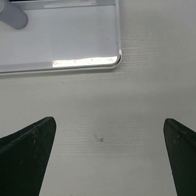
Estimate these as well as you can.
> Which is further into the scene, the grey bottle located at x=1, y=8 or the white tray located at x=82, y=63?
The white tray is further away.
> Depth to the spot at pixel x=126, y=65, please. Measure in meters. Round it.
It's about 0.35 m away.
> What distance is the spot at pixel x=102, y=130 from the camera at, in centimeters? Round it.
Close to 36 cm.
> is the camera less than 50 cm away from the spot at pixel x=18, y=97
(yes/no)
Yes.
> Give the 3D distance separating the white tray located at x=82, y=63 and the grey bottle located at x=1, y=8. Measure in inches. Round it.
It's about 5 in.
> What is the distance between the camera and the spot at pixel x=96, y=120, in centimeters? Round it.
About 36 cm.
